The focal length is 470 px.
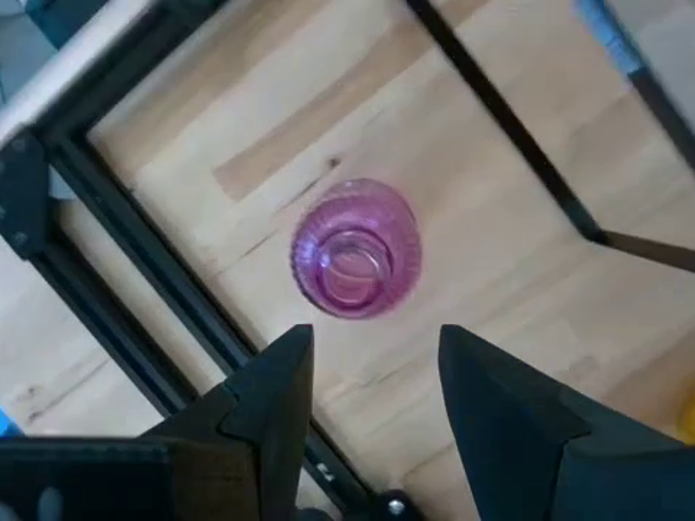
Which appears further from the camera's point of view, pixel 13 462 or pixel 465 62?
pixel 465 62

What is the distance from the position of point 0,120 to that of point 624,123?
37.8 cm

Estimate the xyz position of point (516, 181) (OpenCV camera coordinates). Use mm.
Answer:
(101, -47, 281)

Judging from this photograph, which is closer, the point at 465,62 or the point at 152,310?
the point at 465,62

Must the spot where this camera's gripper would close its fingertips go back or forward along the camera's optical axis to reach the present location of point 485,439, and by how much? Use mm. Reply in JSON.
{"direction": "back", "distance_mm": 29}

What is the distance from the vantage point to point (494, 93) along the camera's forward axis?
0.273 metres

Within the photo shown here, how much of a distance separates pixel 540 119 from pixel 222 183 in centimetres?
19.5

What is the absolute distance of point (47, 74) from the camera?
0.921 feet

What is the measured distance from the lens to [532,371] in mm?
80

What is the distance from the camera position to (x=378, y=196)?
0.261m

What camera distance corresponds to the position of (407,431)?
1.041 feet

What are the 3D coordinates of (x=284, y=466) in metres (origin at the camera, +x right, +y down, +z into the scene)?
(-0.010, 0.032, 0.073)

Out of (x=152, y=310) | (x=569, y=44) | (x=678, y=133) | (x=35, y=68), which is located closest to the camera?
(x=678, y=133)

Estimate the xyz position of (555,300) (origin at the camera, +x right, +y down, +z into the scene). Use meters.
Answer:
(0.129, 0.025, 0.293)

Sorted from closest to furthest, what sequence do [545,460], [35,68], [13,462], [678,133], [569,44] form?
[13,462]
[545,460]
[678,133]
[569,44]
[35,68]

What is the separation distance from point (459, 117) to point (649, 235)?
134mm

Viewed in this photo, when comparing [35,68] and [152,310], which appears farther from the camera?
[35,68]

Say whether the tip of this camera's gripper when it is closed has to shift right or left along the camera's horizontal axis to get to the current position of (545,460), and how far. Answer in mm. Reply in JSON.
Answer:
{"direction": "right", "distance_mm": 18}

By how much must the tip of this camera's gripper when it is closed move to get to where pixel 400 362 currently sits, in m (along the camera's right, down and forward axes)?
(0.026, 0.047, 0.199)

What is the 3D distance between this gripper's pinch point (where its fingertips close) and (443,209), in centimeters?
19.2

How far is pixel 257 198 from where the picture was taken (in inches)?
11.61

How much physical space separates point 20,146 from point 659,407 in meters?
0.430

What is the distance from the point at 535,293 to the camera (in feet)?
0.961

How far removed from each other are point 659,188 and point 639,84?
172 mm

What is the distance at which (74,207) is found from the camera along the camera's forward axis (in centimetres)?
29.6

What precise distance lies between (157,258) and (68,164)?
7.8cm

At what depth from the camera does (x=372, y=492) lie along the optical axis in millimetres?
323
